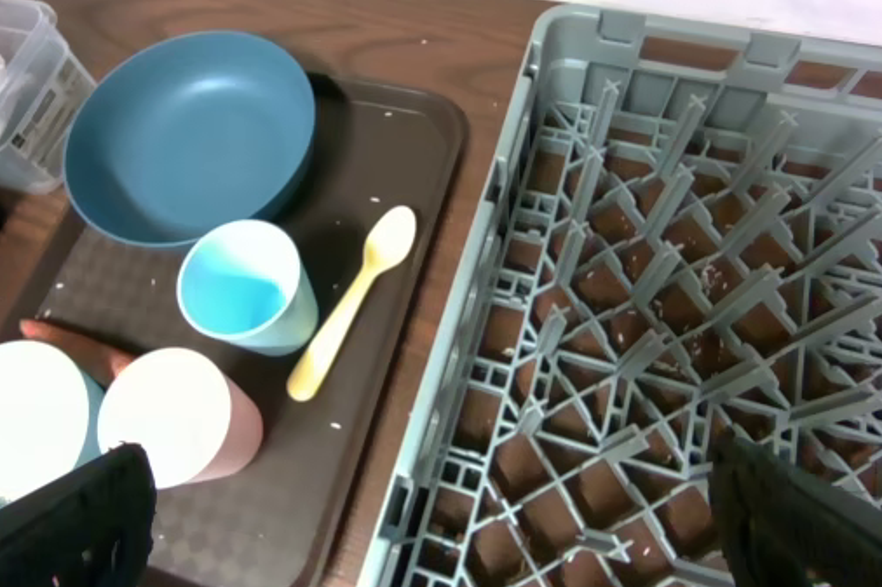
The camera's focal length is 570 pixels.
Horizontally, the light-blue cup located at (244, 291) is offset from the gripper to the left.
Along the camera's viewing axis, the light-blue cup located at (244, 291) is 15.1 inches out.
